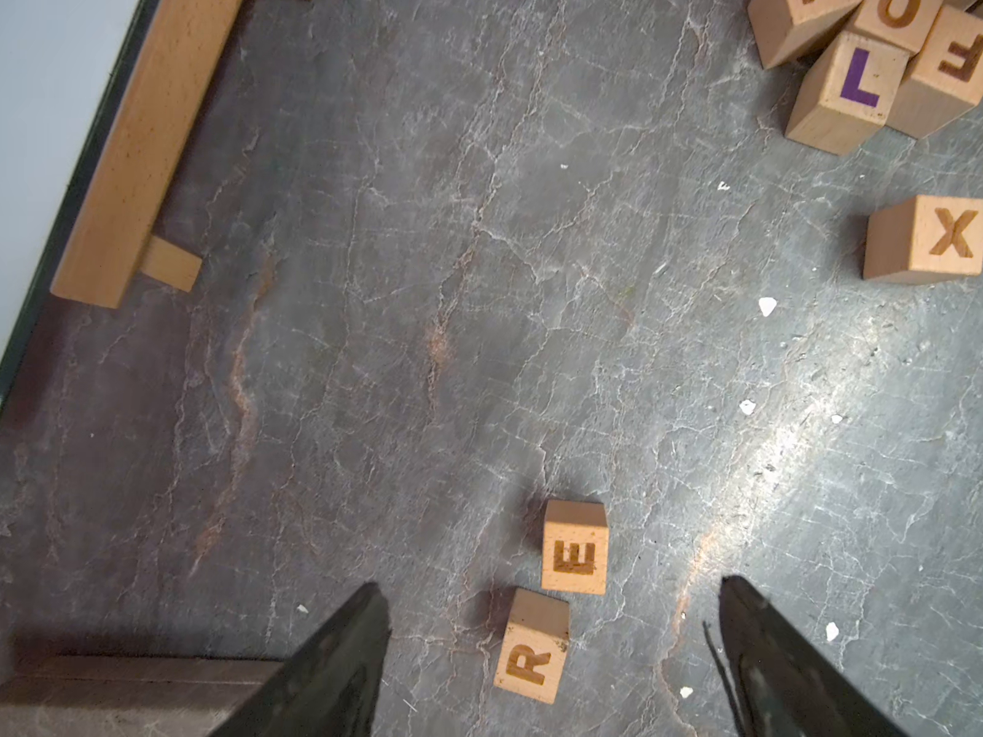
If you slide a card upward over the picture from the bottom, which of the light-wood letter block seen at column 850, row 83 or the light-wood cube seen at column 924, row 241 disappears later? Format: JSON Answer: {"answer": "the light-wood letter block"}
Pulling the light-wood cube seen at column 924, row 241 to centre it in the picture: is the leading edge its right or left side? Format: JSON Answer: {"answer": "left"}
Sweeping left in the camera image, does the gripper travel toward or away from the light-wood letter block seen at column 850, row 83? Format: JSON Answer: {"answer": "away from"}
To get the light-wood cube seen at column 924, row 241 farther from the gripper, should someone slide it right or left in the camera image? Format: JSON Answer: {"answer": "right"}
